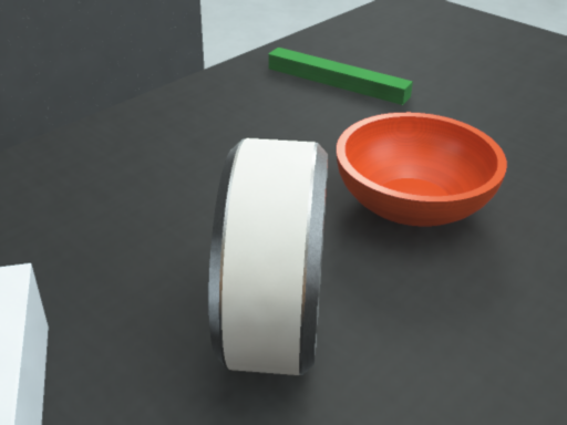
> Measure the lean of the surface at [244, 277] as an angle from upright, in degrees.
28°.
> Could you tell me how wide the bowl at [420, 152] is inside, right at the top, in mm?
74 mm.
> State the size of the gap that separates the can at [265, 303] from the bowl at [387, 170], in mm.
33 mm.
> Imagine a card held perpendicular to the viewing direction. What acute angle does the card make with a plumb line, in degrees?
37°.
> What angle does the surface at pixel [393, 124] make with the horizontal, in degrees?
83°.
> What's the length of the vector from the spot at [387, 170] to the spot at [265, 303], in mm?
170 mm.
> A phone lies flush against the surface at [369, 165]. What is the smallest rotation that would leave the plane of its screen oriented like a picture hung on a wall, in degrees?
45°.
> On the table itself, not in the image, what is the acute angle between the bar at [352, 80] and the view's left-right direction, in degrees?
31°.
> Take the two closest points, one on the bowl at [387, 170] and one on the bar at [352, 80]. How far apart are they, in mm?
72 mm.
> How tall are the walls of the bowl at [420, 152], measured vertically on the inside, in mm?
27 mm.
